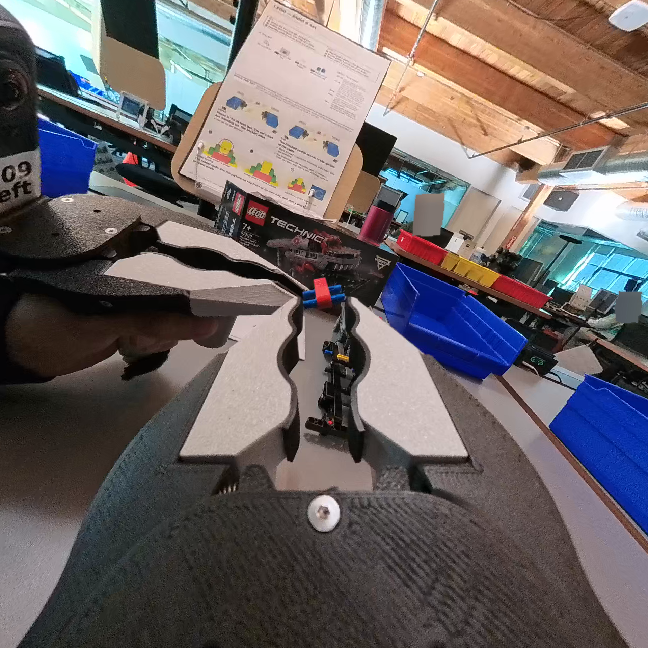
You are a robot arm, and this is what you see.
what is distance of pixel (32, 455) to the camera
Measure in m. The depth is 0.15 metres.
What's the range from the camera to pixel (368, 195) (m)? The depth is 1.71 metres.
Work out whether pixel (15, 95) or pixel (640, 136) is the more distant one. Pixel (640, 136) is further.
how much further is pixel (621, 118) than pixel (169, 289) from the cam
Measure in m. 3.37 metres, approximately.
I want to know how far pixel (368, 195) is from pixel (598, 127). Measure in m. I'd say 5.46 metres.
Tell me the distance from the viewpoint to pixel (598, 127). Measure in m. The camera is 4.38 metres from pixel (598, 127).
